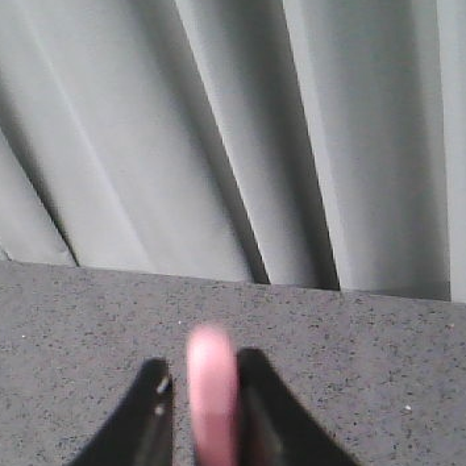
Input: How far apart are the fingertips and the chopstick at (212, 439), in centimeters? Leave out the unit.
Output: 2.0
